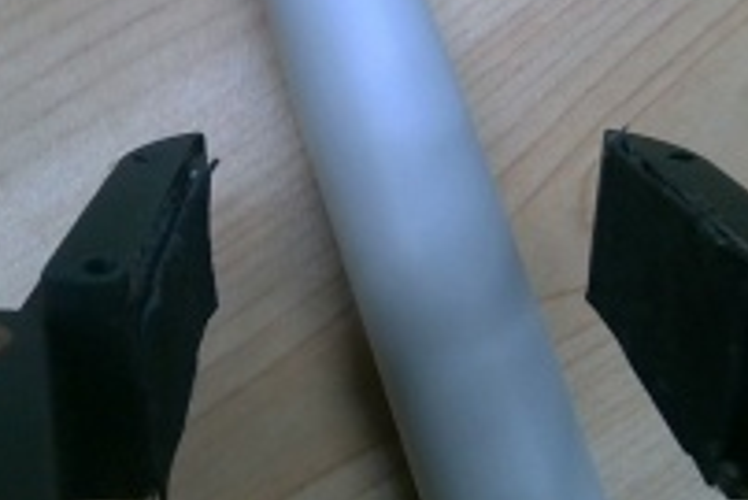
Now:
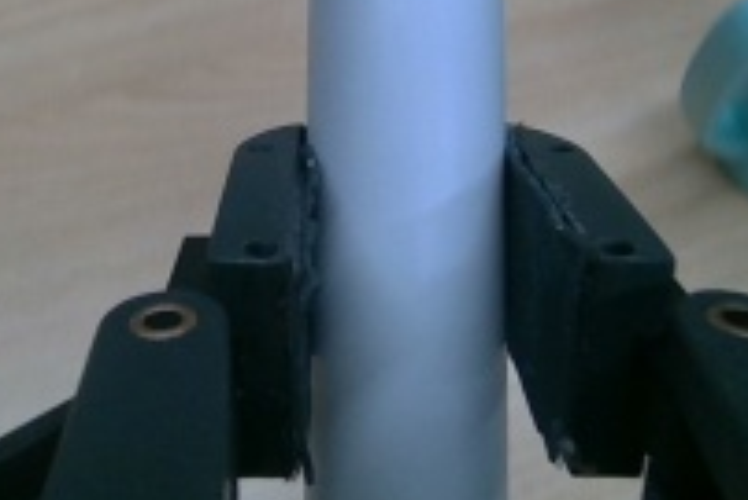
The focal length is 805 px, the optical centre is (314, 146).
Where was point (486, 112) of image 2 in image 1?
moved
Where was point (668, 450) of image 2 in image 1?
on the gripper
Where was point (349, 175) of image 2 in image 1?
moved
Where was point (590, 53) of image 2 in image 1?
out of view
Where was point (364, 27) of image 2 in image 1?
moved
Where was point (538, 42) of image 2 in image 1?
out of view
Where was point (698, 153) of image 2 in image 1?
out of view
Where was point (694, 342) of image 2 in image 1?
on the gripper
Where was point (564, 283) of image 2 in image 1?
on the gripper
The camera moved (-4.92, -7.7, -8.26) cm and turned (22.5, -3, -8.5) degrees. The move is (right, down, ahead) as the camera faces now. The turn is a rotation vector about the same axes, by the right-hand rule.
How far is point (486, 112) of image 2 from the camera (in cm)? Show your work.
In image 1: it moved, so can't triangulate
Estimated depth ≈ 8.7 cm
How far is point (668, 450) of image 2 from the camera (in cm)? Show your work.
In image 1: it moves with the camera, so can't triangulate
Estimated depth ≈ 6.8 cm
